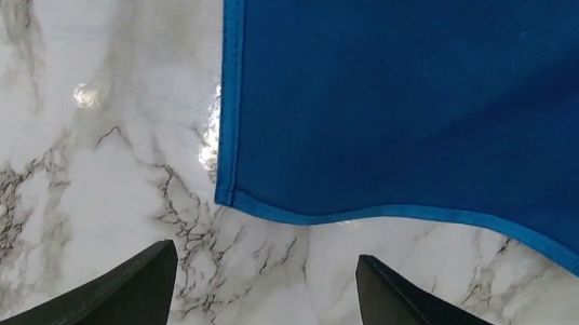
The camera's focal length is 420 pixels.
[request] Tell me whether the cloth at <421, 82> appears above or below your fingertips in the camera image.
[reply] above
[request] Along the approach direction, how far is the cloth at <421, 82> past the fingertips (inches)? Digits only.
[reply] 2.3
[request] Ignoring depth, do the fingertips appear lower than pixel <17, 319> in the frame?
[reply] no
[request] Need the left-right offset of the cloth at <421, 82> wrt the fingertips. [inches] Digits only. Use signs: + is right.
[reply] 2.4
